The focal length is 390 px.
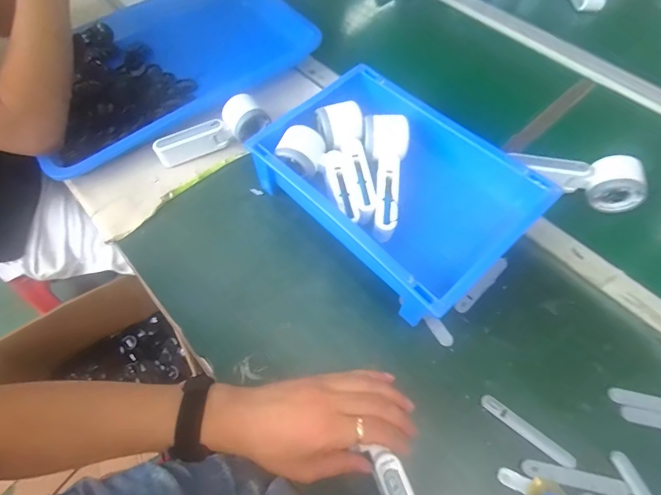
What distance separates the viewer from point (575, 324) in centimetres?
46.9

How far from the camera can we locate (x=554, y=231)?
1.763ft

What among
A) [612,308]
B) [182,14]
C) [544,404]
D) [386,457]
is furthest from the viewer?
[182,14]

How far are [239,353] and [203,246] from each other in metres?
0.143

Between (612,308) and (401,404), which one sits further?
(612,308)

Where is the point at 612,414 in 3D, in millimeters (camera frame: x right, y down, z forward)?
(285, 171, 424)

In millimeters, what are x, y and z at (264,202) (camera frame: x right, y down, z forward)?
(-95, -64, 535)

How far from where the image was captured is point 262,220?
51.2 cm

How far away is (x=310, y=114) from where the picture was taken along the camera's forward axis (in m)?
0.511

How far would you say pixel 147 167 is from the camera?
21.34 inches

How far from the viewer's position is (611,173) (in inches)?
20.97

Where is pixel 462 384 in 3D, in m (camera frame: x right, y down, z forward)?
(0.139, 0.147, 0.430)

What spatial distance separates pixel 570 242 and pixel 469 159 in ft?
0.576

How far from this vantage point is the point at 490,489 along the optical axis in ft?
1.252

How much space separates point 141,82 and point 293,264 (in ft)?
1.376

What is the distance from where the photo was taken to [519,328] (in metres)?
0.463

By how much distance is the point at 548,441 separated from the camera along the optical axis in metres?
0.407

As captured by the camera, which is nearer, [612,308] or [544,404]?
[544,404]

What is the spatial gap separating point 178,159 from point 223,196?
0.323 feet

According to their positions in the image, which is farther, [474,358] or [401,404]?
[474,358]

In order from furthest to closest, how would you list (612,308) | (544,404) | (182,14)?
(182,14)
(612,308)
(544,404)

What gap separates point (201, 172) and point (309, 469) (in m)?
0.415

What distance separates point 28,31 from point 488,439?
2.338 ft
